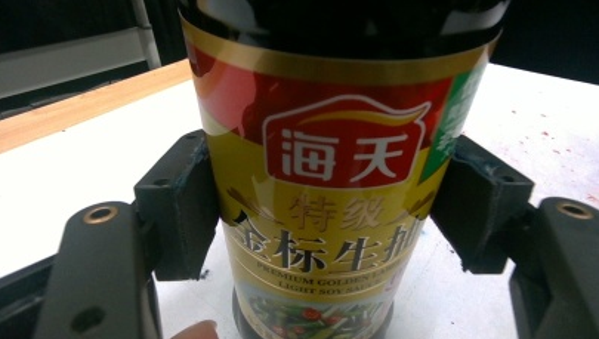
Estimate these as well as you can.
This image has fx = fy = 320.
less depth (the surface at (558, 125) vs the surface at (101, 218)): surface at (101, 218)
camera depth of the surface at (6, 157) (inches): 9.2
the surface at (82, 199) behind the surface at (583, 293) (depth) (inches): 6.0
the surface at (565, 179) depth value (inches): 9.0
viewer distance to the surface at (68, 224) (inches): 2.6
